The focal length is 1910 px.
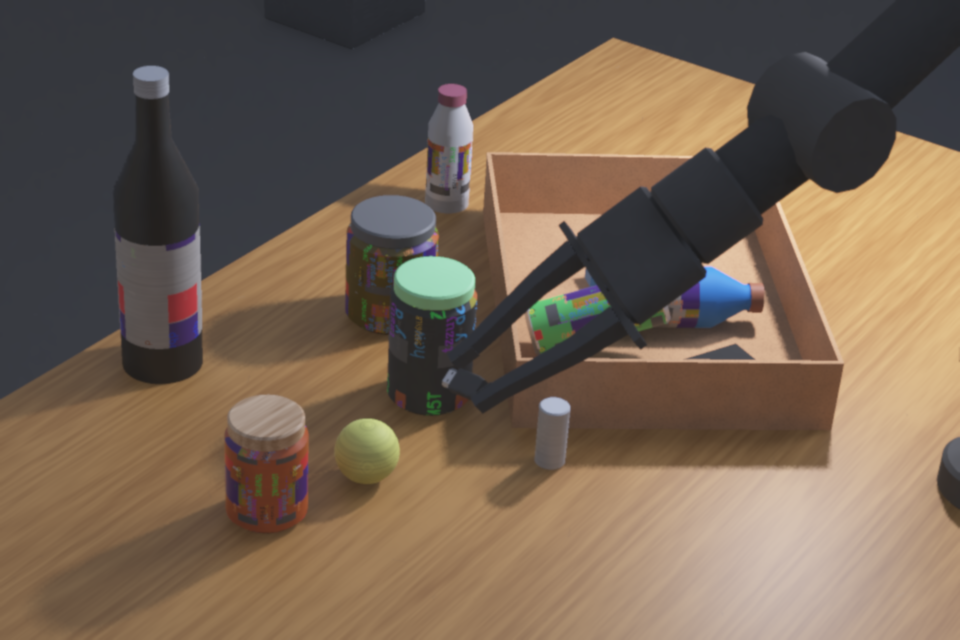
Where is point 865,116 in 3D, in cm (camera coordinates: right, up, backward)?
(25.6, 13.5, -126.5)

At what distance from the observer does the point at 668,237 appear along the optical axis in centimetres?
129.7

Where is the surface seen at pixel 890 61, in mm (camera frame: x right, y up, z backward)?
(277, 175, -1286)

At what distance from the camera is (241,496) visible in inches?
62.30

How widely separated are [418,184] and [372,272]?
1.062 ft

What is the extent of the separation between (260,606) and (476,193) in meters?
0.72

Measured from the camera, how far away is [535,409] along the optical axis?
5.716 feet

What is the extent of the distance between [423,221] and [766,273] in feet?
1.30

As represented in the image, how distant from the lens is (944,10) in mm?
1296

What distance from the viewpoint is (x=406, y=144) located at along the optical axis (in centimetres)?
366.0

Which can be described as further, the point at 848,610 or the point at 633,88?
the point at 633,88

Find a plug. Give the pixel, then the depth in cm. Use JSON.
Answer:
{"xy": [463, 382], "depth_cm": 133.5}

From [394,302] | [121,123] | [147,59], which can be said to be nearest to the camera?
[394,302]

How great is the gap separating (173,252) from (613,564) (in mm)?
482

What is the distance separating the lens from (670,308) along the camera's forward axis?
186.8cm

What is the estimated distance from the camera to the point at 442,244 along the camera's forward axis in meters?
2.02

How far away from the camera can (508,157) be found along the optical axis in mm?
2047

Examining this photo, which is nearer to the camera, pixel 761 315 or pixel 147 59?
pixel 761 315

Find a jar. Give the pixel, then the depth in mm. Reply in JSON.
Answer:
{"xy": [266, 464], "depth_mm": 1558}
